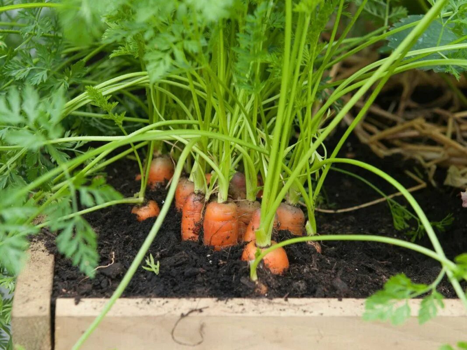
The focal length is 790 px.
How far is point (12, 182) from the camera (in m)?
0.81
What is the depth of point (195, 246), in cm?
81.9
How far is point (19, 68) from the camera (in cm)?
86.2
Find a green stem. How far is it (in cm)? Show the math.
Location: (356, 238)
Edge pixels: (265, 249), (455, 265)
Size in pixels = √((455 − 265)² + (265 − 249)²) = 191 px
Physical size ≈ 15.6 cm
Distance = focal length × physical size ÷ size in pixels = 790 × 15.6 ÷ 191 = 64.5 cm
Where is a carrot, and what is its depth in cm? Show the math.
Location: (192, 216)
Edge pixels: (188, 240), (196, 193)
Size in pixels = √((196 − 188)² + (240 − 193)²) = 48 px
Physical size ≈ 5.0 cm
Distance = focal length × physical size ÷ size in pixels = 790 × 5.0 ÷ 48 = 82.3 cm
